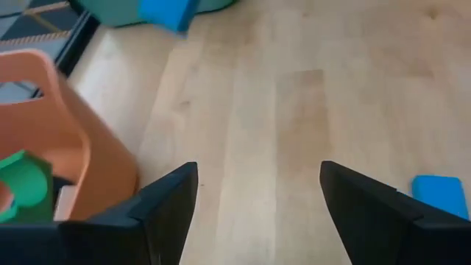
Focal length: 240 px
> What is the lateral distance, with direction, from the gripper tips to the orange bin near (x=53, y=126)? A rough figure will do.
Measured left/right from the fingertips, the orange bin near (x=53, y=126) sits 183 mm to the left.
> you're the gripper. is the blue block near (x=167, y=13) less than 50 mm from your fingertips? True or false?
False.
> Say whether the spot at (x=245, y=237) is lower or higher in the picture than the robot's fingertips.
The spot at (x=245, y=237) is lower in the picture.
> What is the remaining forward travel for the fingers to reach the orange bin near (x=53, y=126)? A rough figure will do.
The orange bin near (x=53, y=126) lies ahead of the gripper tips, along the gripper axis, by 113 mm.
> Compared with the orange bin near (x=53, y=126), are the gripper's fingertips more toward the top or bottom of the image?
The gripper's fingertips are nearer the bottom of the image than the orange bin near (x=53, y=126).
